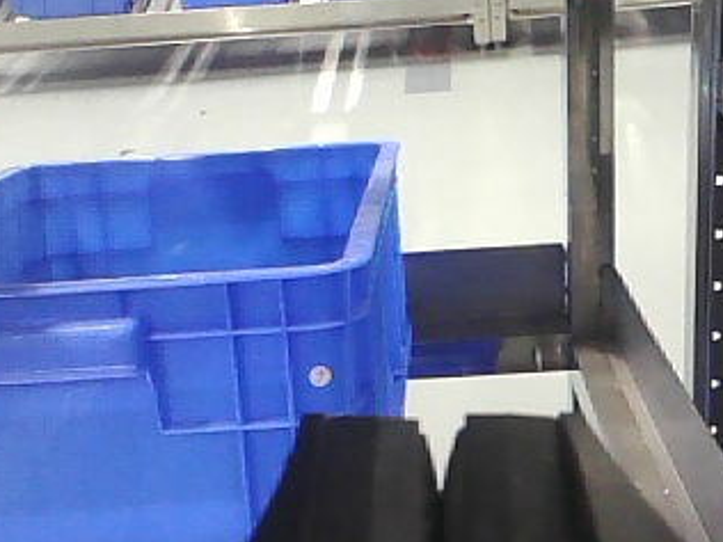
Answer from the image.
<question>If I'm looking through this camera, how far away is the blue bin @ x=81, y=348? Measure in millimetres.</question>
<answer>About 569 millimetres.</answer>
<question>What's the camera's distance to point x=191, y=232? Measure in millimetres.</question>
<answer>About 967 millimetres.</answer>
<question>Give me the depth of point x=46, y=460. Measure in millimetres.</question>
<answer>About 593 millimetres.</answer>
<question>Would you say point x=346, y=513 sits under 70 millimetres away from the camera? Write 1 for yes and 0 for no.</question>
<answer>0</answer>
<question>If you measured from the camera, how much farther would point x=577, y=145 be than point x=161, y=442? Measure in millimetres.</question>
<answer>About 350 millimetres.</answer>
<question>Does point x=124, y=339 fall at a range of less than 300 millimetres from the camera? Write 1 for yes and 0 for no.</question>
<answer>0</answer>
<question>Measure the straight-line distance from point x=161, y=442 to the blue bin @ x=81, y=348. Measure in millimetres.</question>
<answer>About 63 millimetres.</answer>
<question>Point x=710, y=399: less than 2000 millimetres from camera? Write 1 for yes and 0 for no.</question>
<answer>1</answer>
